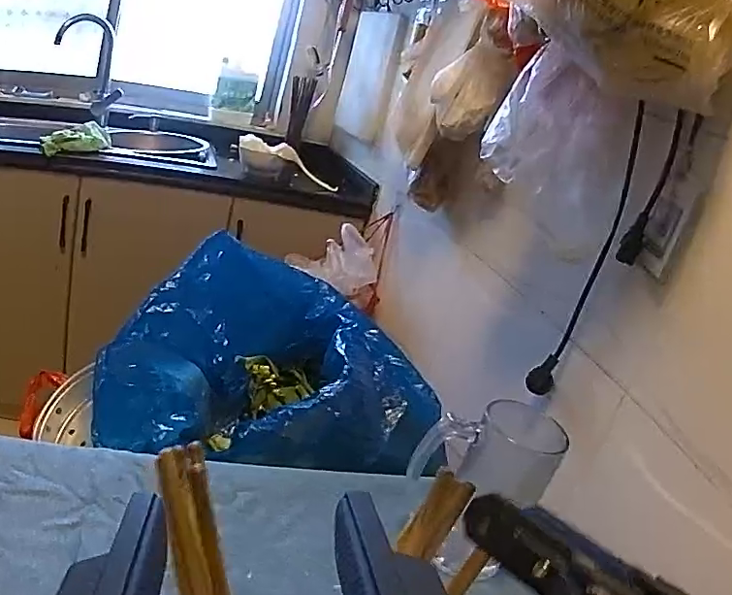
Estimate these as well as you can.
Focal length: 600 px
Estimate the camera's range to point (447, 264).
107.1 cm.

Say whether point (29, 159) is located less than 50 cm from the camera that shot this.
No.

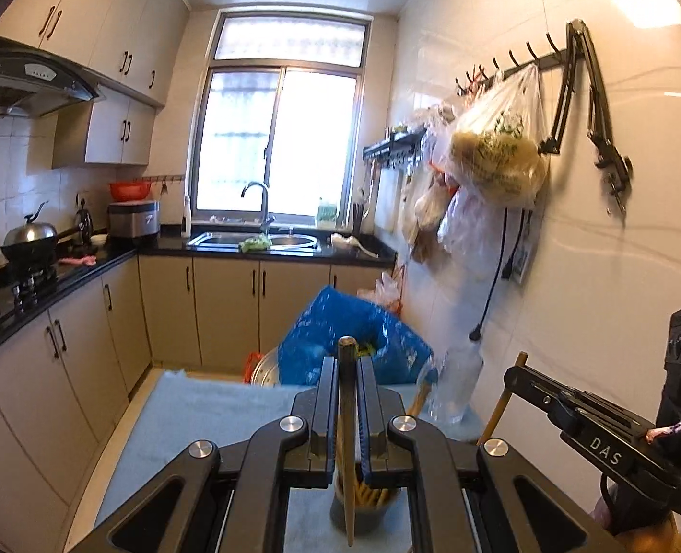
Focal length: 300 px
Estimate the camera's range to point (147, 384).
138.7 cm.

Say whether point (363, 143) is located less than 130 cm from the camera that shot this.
No.

